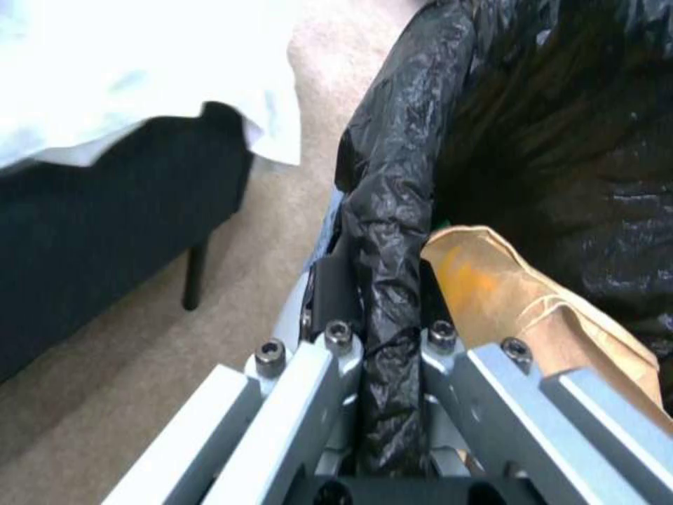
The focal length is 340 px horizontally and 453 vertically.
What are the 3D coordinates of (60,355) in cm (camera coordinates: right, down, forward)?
(-35.7, 10.2, 44.1)

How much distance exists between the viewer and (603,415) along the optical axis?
7.0 cm

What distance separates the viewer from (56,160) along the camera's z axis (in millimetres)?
202

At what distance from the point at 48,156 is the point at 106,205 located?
5.5cm

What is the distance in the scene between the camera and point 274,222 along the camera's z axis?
65.9 cm

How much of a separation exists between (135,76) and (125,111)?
0.019 meters

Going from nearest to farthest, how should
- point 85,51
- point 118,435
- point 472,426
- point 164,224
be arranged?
1. point 472,426
2. point 85,51
3. point 164,224
4. point 118,435

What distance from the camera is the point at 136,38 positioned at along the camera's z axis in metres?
0.218

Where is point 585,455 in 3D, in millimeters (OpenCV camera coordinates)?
(44, 27, 60)

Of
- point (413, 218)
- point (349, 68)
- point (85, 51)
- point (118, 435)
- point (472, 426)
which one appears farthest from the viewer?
point (349, 68)

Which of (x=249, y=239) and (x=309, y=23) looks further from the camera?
(x=309, y=23)

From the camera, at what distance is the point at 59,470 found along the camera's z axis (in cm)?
39.6

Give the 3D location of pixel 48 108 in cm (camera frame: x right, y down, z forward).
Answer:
(-15.9, -5.9, 18.8)

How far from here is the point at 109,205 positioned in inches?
9.93

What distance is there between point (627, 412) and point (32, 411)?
555 mm

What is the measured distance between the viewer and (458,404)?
8.5 centimetres

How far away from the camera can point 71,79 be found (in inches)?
7.63

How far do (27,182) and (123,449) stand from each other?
33.0cm

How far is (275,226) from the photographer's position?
2.154ft

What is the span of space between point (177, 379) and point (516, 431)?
50.5cm

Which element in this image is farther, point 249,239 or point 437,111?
point 249,239

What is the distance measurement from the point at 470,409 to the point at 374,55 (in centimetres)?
110.9
